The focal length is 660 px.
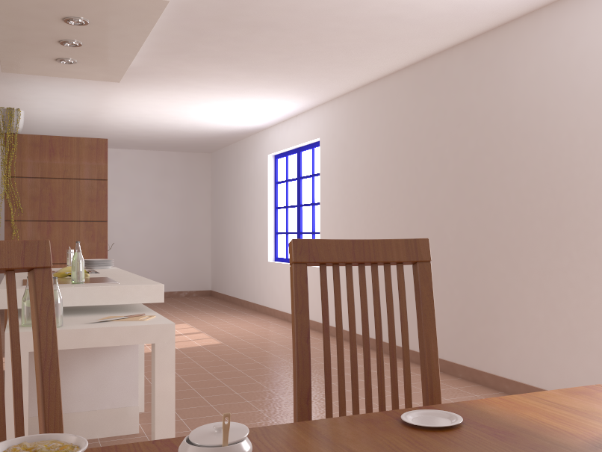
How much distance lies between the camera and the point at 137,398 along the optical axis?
3591mm

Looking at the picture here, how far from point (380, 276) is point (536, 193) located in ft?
7.00

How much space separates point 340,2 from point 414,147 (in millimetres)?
1762

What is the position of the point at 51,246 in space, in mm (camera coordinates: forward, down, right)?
(6275, 189, -2326)

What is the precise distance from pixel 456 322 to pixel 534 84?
183 cm

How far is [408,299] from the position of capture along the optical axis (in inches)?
221

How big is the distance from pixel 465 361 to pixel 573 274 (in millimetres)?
1270

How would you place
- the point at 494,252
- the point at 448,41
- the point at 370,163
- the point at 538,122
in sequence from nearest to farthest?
the point at 538,122 → the point at 494,252 → the point at 448,41 → the point at 370,163

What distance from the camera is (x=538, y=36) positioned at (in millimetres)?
4164

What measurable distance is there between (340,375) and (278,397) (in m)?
3.02

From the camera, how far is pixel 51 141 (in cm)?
628

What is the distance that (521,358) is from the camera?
429 cm

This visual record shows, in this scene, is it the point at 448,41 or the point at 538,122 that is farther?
the point at 448,41

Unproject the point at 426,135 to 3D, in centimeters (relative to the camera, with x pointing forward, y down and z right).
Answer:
(536, -73, 102)

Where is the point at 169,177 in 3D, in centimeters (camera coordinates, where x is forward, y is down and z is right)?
(1143, -83, -224)

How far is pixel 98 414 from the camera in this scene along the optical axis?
352cm

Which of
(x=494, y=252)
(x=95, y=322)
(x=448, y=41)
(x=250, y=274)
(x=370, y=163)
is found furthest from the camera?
(x=250, y=274)

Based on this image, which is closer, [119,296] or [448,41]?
[119,296]

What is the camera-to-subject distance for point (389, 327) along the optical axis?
1.50m

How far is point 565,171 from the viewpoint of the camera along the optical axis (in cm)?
394

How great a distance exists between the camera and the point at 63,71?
5.30 meters

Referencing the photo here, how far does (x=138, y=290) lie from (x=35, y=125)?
5985 millimetres
